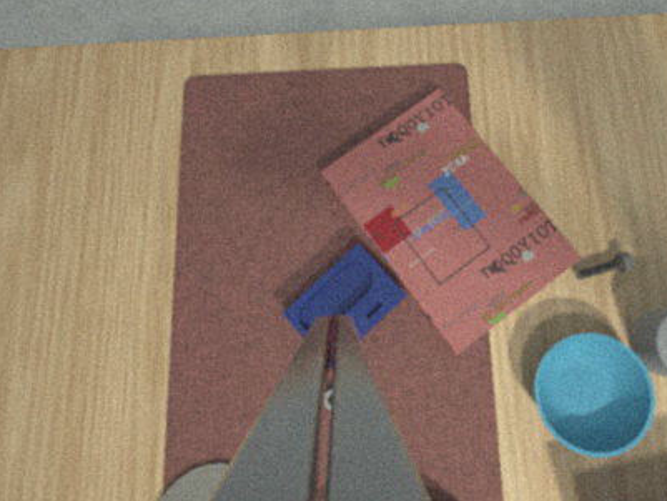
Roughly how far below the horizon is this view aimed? About 79°
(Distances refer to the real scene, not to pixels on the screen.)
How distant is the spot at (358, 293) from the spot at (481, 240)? About 108 millimetres
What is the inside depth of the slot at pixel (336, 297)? About 8 millimetres
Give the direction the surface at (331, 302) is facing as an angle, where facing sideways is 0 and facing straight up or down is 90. About 90°
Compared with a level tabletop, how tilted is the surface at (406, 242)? About 0°
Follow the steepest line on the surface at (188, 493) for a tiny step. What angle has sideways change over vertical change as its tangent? About 90°
